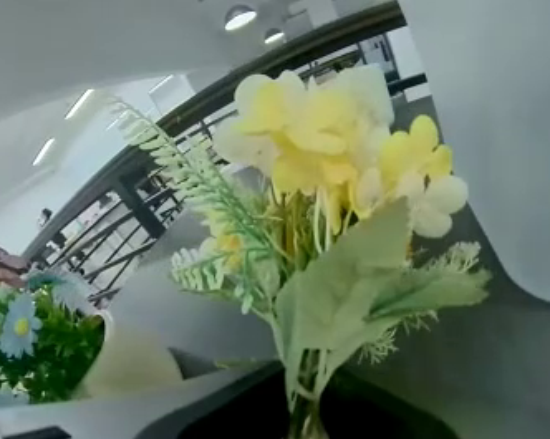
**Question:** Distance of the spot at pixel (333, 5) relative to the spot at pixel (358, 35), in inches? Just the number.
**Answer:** 243.4

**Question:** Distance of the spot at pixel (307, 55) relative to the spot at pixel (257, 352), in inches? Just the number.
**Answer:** 26.4

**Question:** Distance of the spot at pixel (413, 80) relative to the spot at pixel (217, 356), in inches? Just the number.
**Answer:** 30.9

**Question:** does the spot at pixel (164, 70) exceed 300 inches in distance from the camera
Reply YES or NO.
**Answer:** NO

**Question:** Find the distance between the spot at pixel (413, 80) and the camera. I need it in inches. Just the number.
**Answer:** 23.3

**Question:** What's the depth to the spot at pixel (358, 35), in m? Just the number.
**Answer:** 0.541

